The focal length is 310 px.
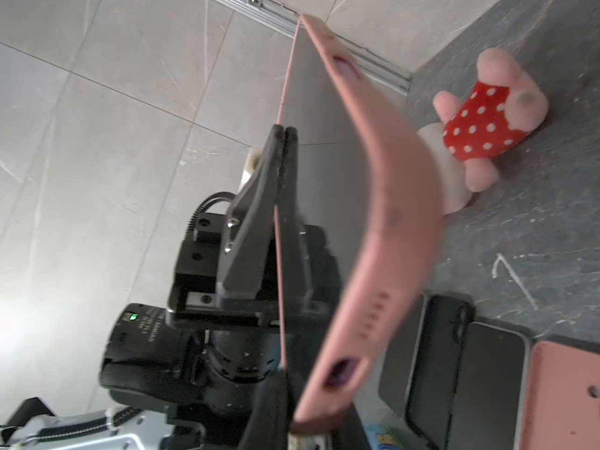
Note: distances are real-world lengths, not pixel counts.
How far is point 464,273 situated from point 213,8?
2.328 feet

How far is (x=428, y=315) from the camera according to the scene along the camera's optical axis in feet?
1.328

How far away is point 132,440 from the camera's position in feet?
0.858

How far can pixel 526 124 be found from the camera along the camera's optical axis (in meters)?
0.300

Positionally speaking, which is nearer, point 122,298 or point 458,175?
point 458,175

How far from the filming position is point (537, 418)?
24.9cm

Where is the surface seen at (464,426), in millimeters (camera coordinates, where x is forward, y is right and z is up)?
(309, 160, -182)

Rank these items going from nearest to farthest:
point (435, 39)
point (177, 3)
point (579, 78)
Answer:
point (579, 78)
point (435, 39)
point (177, 3)

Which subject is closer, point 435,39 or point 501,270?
point 501,270

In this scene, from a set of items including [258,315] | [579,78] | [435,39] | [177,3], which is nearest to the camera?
[258,315]

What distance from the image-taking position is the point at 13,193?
23.93 inches

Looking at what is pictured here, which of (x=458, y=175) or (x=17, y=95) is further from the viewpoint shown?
(x=17, y=95)

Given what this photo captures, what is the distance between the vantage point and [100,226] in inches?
24.94

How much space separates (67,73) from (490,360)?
831 millimetres

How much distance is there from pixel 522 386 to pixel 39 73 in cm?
88.5

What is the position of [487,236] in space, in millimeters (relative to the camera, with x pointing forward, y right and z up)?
(352, 214, -12)

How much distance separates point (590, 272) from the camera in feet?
0.790

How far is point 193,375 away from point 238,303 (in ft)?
0.335

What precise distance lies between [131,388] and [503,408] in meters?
0.299

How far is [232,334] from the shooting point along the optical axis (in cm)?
18.3

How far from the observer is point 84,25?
2.089 feet

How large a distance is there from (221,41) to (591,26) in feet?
2.092

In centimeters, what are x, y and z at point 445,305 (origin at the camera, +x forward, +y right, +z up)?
(38.1, 17.7, -9.2)
